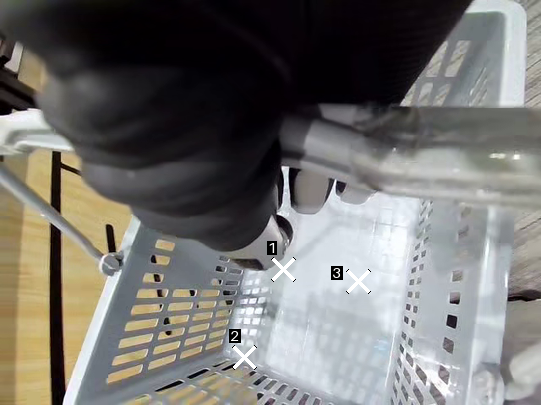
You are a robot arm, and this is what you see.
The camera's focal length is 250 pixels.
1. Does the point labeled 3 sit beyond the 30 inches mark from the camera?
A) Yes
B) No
B
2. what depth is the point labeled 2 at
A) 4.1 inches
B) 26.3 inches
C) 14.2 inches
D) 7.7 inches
C
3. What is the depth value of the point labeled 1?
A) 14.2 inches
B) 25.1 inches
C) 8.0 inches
A
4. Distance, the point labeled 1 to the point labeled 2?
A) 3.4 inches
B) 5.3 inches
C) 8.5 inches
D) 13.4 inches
B
